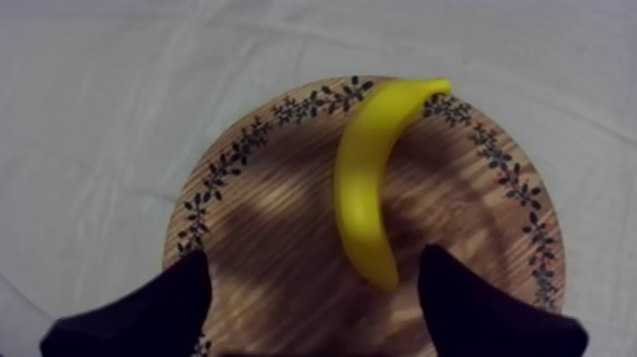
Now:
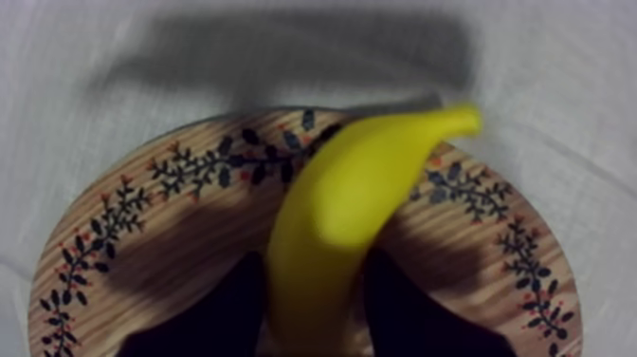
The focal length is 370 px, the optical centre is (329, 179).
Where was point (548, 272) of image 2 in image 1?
[510, 157]
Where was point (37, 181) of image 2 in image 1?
[190, 132]
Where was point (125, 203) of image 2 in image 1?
[256, 131]
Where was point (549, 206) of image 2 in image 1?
[505, 123]
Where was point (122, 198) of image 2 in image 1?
[254, 128]
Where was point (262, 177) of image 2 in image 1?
[333, 109]
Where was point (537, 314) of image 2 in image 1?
[511, 188]
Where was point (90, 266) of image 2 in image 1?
[228, 172]
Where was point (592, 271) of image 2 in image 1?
[553, 167]
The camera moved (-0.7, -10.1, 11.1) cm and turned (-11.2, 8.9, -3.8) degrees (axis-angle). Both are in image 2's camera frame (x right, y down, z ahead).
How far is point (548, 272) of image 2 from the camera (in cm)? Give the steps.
In image 1: (510, 157)
Lens distortion: too large to triangulate
Estimated depth: about 14.5 cm
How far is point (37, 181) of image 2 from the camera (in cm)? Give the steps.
In image 1: (190, 132)
Lens distortion: too large to triangulate
Estimated depth: about 14.0 cm
